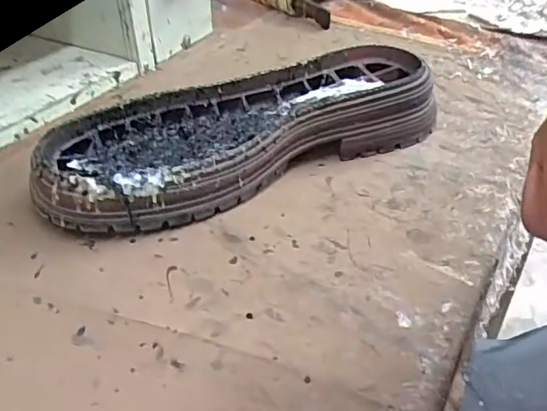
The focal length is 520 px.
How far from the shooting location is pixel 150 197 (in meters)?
0.267

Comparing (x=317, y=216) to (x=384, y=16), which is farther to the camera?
(x=384, y=16)

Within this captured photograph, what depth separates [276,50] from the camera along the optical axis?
468mm

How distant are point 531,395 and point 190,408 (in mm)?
215

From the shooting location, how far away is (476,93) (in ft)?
1.309

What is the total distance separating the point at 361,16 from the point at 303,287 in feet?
1.237

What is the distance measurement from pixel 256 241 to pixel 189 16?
0.942 ft

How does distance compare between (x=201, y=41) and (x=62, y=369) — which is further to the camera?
(x=201, y=41)

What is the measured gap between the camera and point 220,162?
281mm

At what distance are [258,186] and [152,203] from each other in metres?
0.064

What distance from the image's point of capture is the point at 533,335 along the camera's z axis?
1.134ft

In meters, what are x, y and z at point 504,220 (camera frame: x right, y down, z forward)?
(0.125, 0.008, 0.284)

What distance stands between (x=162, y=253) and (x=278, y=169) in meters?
0.086

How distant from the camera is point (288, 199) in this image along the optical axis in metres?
0.298

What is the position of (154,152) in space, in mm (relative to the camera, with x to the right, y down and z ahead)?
(-70, -31, 311)

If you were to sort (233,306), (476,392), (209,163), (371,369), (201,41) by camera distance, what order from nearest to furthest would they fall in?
(371,369) < (233,306) < (209,163) < (476,392) < (201,41)

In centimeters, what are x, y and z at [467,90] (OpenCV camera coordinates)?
(14.9, -8.9, 40.3)

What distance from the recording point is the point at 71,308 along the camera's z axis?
0.778 ft

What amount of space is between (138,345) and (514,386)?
8.82 inches

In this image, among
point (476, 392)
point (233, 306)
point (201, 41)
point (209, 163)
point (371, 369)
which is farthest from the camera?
point (201, 41)

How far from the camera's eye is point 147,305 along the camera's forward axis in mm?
239

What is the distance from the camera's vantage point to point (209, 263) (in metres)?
0.261

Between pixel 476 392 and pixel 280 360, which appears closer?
pixel 280 360
